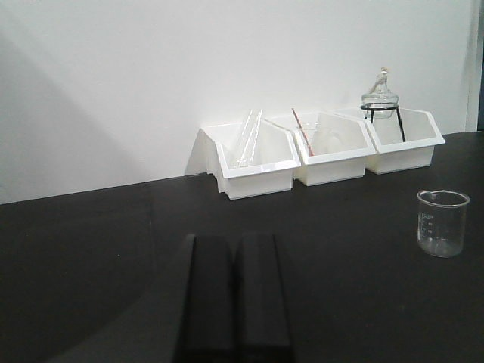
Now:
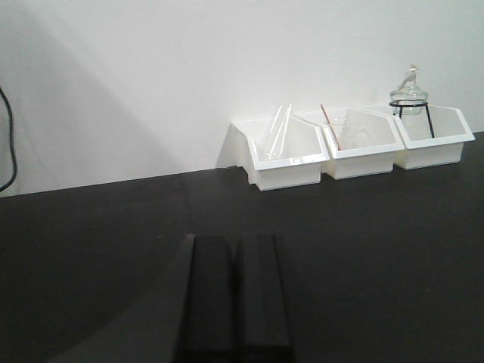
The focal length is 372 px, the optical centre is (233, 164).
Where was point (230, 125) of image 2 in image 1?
[199, 131]
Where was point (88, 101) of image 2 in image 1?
[44, 107]
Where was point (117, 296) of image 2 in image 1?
[67, 325]
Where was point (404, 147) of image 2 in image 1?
[376, 151]
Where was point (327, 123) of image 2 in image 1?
[299, 128]
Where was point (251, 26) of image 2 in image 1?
[218, 28]
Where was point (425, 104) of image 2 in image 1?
[396, 107]
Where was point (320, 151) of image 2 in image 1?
[291, 157]
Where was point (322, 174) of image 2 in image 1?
[294, 180]
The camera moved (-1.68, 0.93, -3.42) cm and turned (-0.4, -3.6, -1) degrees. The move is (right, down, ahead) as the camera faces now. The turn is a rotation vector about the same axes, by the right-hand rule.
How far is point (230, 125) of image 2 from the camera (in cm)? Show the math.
Match in image 1: (199, 131)
Lens distortion: small
With the camera's turn undone = (199, 131) rotated by (0.4, 3.6, 1) degrees = (223, 128)
Disparity in x = 223 - 230 = -7 px, too small to triangulate
Depth by eye ≈ 90.7 cm
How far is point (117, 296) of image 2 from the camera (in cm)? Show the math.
Match in image 1: (67, 325)
Lens distortion: small
With the camera's turn undone = (67, 325) rotated by (0.4, 3.6, 1) degrees = (92, 315)
Disparity in x = 92 - 117 = -25 px
Pixels from centre = 92 - 233 = -141 px
Depth = (focal length * move right - pixels from centre * move ahead) / disparity = (372 * (-1.68) - (-141) * (-3.42)) / (-25) = (-624.96 - 482.22) / (-25) = -1107.18 / (-25) = 44.3 cm
